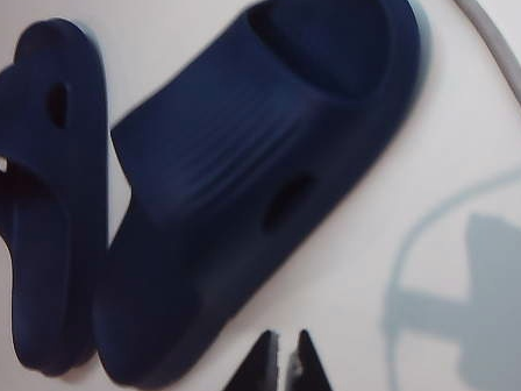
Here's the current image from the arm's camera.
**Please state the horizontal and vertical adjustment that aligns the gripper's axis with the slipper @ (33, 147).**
Left 20.6 cm, down 11.7 cm.

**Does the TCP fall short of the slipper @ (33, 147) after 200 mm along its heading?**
Yes.

